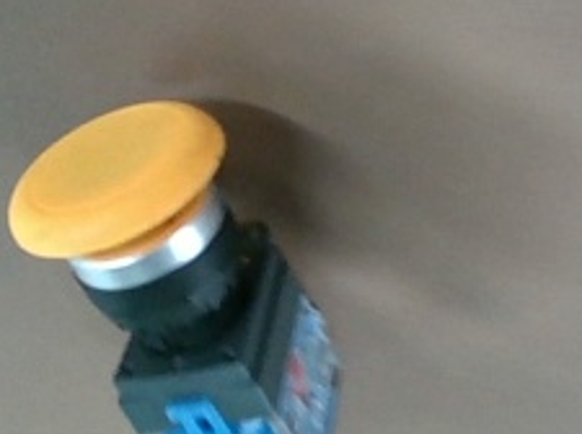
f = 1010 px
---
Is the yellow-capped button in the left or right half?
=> Left.
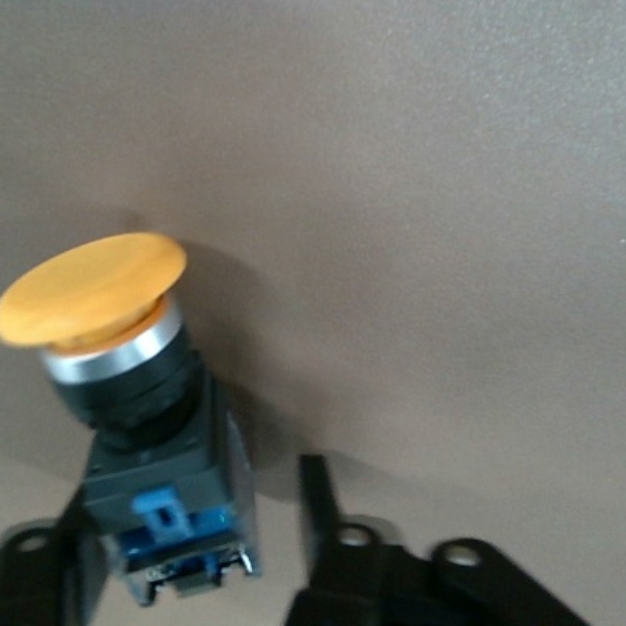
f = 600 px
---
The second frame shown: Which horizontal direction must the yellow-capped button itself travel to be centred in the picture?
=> Right.
